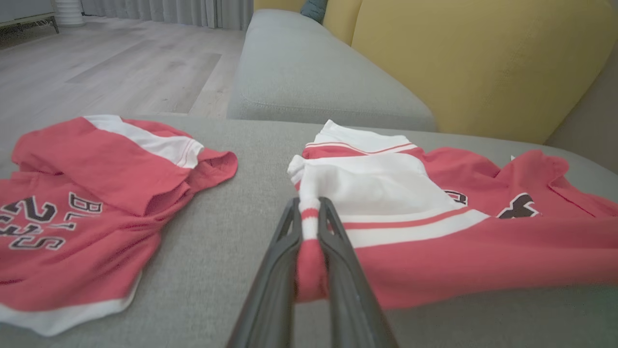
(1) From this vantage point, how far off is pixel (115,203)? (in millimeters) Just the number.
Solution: 177
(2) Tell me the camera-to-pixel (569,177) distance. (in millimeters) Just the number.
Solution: 368
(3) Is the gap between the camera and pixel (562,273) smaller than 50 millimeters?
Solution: Nope
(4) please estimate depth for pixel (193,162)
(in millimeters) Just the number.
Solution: 223
